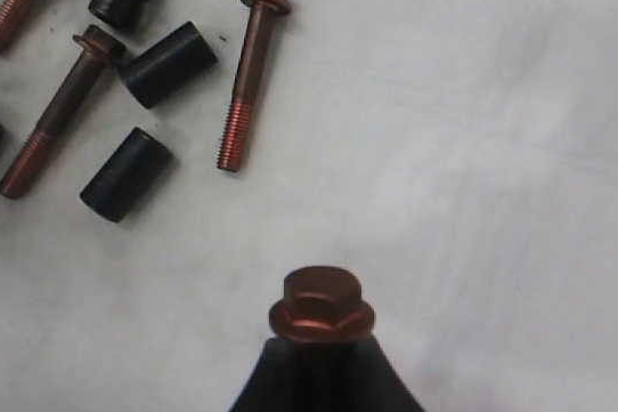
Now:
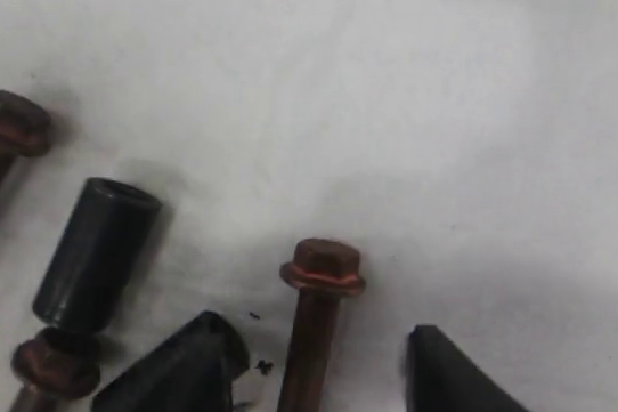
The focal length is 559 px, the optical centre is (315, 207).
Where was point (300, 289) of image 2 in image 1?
[251, 6]
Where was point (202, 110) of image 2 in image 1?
out of view
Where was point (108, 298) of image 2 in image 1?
[134, 5]
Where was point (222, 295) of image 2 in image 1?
[204, 23]
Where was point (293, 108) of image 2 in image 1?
out of view
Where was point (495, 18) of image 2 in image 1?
out of view
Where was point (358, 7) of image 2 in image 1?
out of view
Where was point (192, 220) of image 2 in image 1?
out of view
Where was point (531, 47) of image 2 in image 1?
out of view
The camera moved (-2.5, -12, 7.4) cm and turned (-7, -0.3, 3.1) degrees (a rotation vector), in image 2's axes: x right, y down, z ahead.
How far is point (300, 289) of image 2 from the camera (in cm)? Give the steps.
In image 1: (251, 6)
Lens distortion: small
With the camera's turn undone = (251, 6) rotated by (7, 0.3, -3.1) degrees = (237, -71)
Shift in y = -71 − 289 = -360 px
Pixels from centre = -71 − 207 = -278 px
Depth = (focal length × move down − pixels from centre × move ahead) ÷ shift = (559 × (-12) − (-278) × 7.4) ÷ (-360) = (-6708 − (-2057.2)) ÷ (-360) = -4650.8 ÷ (-360) = 12.9 cm
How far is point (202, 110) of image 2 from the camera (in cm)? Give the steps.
In image 1: out of view, so can't triangulate
Estimated depth ≈ 13.9 cm
